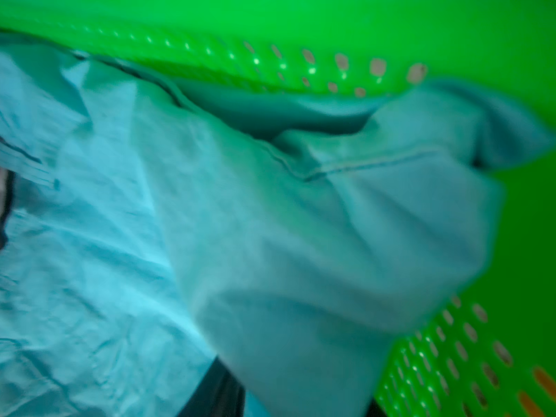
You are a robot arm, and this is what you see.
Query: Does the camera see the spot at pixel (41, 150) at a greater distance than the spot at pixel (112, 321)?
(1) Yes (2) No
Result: (2)
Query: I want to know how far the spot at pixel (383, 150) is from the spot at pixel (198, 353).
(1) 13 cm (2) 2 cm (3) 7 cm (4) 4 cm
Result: (1)
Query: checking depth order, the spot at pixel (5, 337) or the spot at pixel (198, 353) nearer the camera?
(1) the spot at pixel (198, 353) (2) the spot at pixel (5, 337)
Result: (1)
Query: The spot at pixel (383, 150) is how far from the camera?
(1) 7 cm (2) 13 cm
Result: (1)
